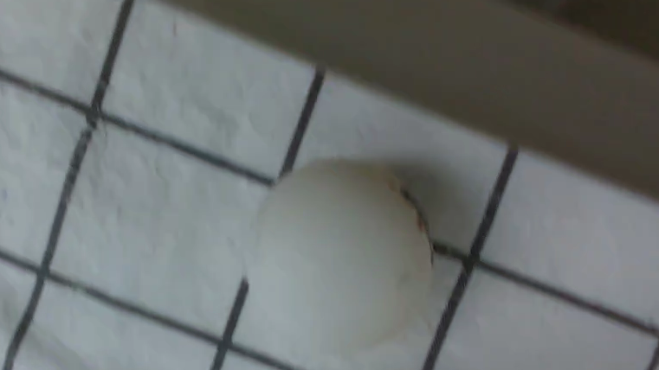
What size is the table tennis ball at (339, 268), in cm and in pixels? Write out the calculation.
Physical size ~ 4.0 cm
Endpoints: (339, 161), (339, 352)
Apparent size = 352 - 161 = 191 px
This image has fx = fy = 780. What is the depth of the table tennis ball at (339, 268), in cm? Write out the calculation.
Depth = focal length * physical size / apparent size = 780 * 4.0 / 191 = 16.3 cm
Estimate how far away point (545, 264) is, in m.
0.185
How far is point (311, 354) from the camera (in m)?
0.192
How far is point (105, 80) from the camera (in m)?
0.188
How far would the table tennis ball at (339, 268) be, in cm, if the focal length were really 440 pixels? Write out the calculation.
Depth = focal length * physical size / apparent size = 440 * 4.0 / 191 = 9.2 cm
